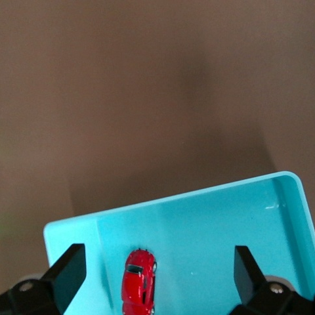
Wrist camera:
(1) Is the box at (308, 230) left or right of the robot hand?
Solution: Right
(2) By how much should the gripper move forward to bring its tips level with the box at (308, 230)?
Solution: 87 millimetres
